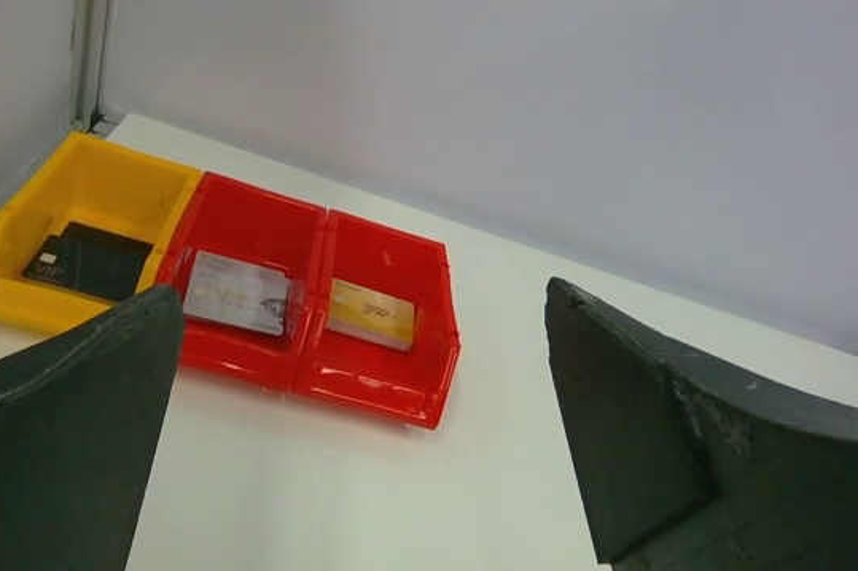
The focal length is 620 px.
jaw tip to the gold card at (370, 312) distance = 0.443m
